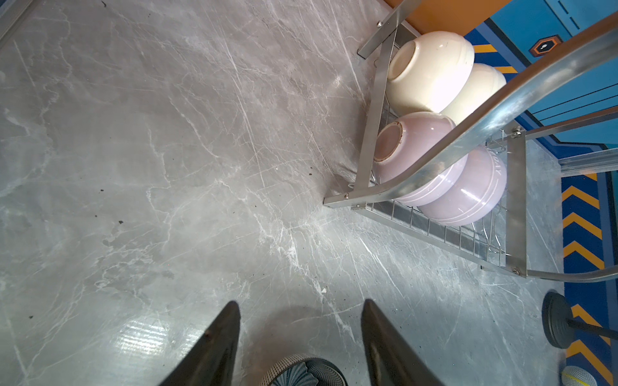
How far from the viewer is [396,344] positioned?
0.224 ft

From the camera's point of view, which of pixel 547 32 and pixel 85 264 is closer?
pixel 85 264

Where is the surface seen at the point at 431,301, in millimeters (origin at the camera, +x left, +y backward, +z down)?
(-223, -372, 181)

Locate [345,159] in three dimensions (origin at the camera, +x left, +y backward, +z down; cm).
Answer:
(-6.7, -34.0, -4.5)

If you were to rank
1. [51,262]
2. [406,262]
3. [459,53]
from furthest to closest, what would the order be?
[406,262], [459,53], [51,262]

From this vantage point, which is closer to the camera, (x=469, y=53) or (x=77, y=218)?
(x=77, y=218)

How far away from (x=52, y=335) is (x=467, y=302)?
1.901 feet

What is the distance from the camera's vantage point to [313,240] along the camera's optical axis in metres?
0.301

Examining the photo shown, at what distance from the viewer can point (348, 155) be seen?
1.125ft

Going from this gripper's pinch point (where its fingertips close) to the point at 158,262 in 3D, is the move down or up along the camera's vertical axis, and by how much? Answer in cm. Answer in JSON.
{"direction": "down", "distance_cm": 2.1}

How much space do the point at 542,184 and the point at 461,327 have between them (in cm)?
48.2

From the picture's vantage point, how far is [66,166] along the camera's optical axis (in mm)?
209

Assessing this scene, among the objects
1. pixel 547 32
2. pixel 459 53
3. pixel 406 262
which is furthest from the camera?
pixel 547 32

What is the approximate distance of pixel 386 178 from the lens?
0.846ft

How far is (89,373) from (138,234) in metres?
0.120

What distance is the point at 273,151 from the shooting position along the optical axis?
29.5 cm

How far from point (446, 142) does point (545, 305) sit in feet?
2.133

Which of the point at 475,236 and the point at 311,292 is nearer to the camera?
the point at 311,292

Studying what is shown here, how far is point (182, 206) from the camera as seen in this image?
24.4 centimetres

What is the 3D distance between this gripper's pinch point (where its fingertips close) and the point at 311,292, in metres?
0.210

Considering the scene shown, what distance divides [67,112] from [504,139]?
0.718 m

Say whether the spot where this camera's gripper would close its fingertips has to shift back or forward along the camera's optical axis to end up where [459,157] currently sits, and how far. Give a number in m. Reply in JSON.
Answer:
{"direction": "forward", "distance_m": 0.071}

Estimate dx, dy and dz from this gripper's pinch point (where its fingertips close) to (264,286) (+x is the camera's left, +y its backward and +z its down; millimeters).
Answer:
(47, -172, 61)

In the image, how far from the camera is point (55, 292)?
0.195 metres

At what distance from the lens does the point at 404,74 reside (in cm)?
28.3

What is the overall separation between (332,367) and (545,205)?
72.4 centimetres

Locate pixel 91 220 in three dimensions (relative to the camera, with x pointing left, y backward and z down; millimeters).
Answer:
(206, -211, 28)
